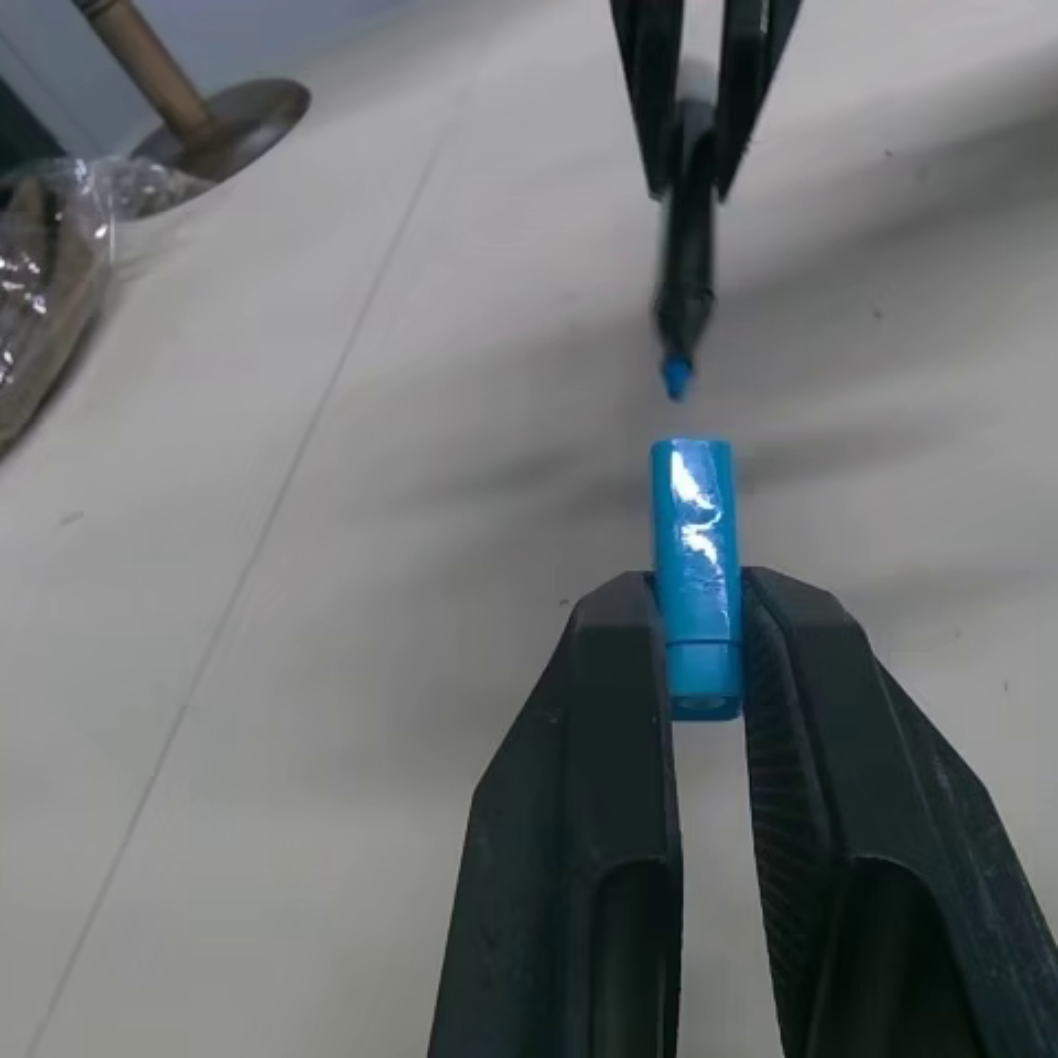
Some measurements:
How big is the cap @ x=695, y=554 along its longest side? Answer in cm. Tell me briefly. Lengthwise, the cap @ x=695, y=554 comes in at around 3.5 cm.
